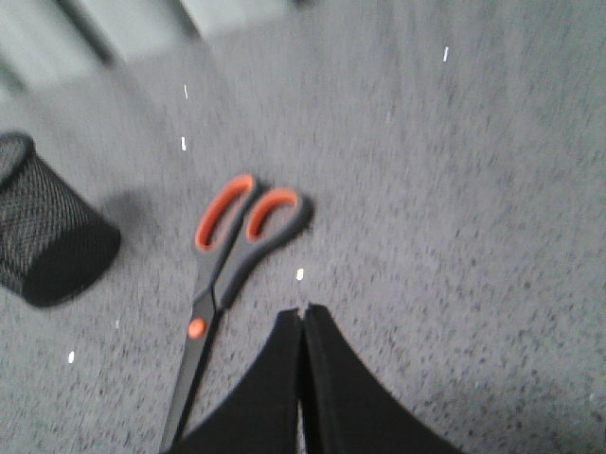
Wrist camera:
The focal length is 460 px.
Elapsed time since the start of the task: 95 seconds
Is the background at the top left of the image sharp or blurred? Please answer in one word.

Blurred

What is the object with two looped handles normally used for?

It is normally used for cutting materials such as paper.

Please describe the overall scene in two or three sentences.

A pair of scissors with grey and orange handles lies on a speckled grey surface. A black mesh container is partly visible at the left edge, and a dark, pointed part of the gripper extends into view from the bottom.

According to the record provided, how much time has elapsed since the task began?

According to the record, 95 seconds have elapsed since the task began.

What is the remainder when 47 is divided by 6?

The remainder when 47 is divided by 6 is 5.

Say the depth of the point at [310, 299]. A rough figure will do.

25 cm

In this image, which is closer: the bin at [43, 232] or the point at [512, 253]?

The point at [512, 253]

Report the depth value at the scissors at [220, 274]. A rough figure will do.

28 cm

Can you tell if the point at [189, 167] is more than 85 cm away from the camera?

Nope

